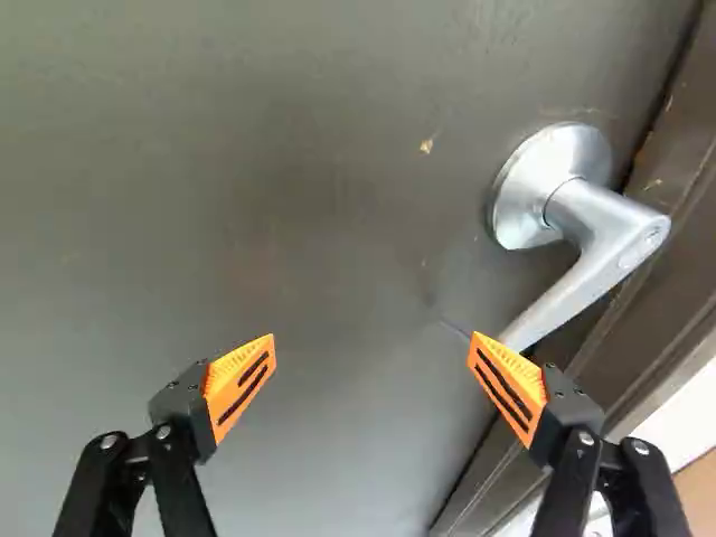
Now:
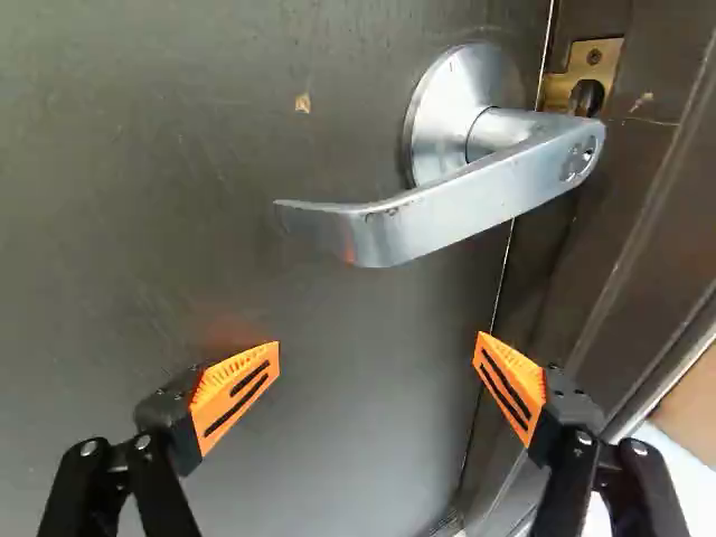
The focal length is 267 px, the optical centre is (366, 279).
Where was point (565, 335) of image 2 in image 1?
[558, 353]
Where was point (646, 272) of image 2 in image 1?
[629, 312]
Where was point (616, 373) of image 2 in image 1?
[592, 393]
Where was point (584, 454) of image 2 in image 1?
on the gripper
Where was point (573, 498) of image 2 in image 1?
on the gripper
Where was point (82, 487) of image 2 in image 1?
on the gripper
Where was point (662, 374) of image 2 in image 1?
[627, 400]
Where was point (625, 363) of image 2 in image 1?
[601, 386]
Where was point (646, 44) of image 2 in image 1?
[660, 141]
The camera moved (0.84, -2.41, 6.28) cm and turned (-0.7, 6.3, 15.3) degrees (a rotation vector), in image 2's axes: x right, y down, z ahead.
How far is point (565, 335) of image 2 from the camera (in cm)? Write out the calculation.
Same point in image 1: (558, 353)
Lens distortion: small
With the camera's turn undone = (558, 353) rotated by (0.7, -6.3, -15.3) degrees = (527, 299)
Disparity in x = 527 - 565 = -38 px
Pixels from centre = 527 - 366 = 161 px
Depth = (focal length * move right - pixels from centre * move ahead) / disparity = (267 * 0.84 - 161 * 6.28) / (-38) = (224.28 - 1011.08) / (-38) = -786.8 / (-38) = 20.7 cm
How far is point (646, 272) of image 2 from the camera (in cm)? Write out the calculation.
Same point in image 1: (629, 312)
Lens distortion: small
With the camera's turn undone = (629, 312) rotated by (0.7, -6.3, -15.3) degrees = (576, 246)
Disparity in x = 576 - 646 = -70 px
Pixels from centre = 576 - 366 = 210 px
Depth = (focal length * move right - pixels from centre * move ahead) / disparity = (267 * 0.84 - 210 * 6.28) / (-70) = (224.28 - 1318.8) / (-70) = -1094.52 / (-70) = 15.6 cm
